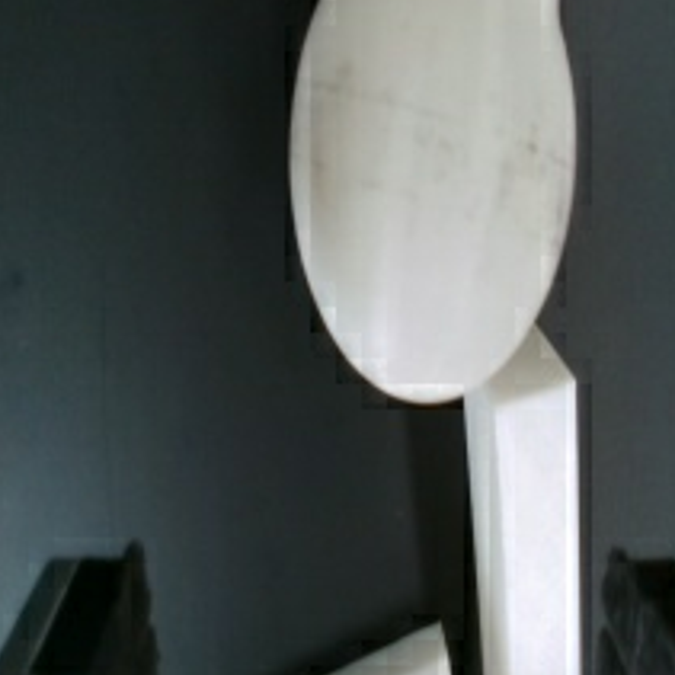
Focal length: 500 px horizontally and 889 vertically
- In terms of distance to the camera, which is greater: the point at (542, 622) or the point at (423, 295)? Answer in a sentence.
- Looking at the point at (542, 622) and the point at (423, 295), the one further back is the point at (542, 622).
- Which has the larger distance to the camera, the point at (276, 555) or the point at (251, 87)? Answer in a sentence.
- Of the pair the point at (276, 555) and the point at (251, 87), the one farther out is the point at (276, 555).
- From the camera, how far is the point at (199, 7) in centimetres? Roughly is fine. Answer in a sentence.
- The point at (199, 7) appears at a camera distance of 13 centimetres.
- Determine whether the point at (276, 462) or the point at (551, 436) is closer to the camera. Answer in a sentence.
- Of the point at (276, 462) and the point at (551, 436), the camera is closer to the point at (551, 436).
- In three-dimensional space, how far apart are the point at (276, 462) and the point at (251, 87) in centimetres? Roughly is fine. Answer in a sentence.
- The segment joining the point at (276, 462) and the point at (251, 87) has a length of 6 centimetres.
- If you measured straight from the point at (542, 622) to the point at (551, 436) with a ruler, what would you get in centimetres? Roughly is fine. Answer in a sentence.
- The point at (551, 436) lies at a distance from the point at (542, 622) of about 3 centimetres.
